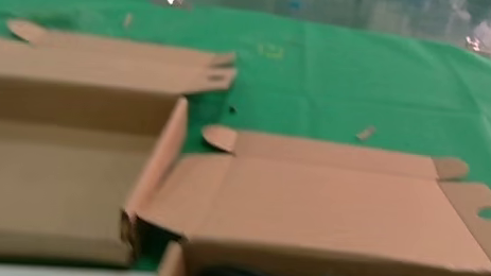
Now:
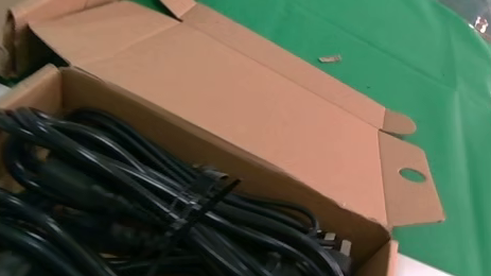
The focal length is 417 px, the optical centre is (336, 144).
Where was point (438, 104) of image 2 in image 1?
[473, 133]
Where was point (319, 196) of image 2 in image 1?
[429, 268]
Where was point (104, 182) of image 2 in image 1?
out of view
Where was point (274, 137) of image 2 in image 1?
[364, 229]
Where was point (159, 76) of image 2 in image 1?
[250, 214]
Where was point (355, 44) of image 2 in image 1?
[379, 109]
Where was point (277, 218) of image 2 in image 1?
out of view
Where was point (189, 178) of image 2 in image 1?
out of view
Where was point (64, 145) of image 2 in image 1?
out of view
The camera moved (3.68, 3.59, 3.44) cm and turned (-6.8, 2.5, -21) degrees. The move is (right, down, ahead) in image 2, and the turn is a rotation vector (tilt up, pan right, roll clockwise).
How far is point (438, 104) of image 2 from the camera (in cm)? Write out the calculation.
In image 1: (473, 133)
Lens distortion: small
With the camera's turn undone = (473, 133) rotated by (6.8, -2.5, 21) degrees = (458, 131)
Parallax in y = 131 - 104 = 27 px
Pixels from centre = 131 - 144 = -13 px
Depth = (focal length * move down - pixels from centre * move ahead) / parallax = (417 * 3.59 - (-13) * 3.44) / 27 = (1497.03 - (-44.72)) / 27 = 1541.75 / 27 = 57.1 cm
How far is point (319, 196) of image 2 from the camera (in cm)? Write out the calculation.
In image 1: (429, 268)
Lens distortion: small
With the camera's turn undone = (429, 268) rotated by (6.8, -2.5, 21) degrees = (368, 237)
Parallax in x = 368 - 319 = 49 px
Pixels from centre = 368 - 336 = 32 px
Depth = (focal length * move right - pixels from centre * move ahead) / parallax = (417 * 3.68 - 32 * 3.44) / 49 = (1534.56 - 110.08) / 49 = 1424.48 / 49 = 29.1 cm
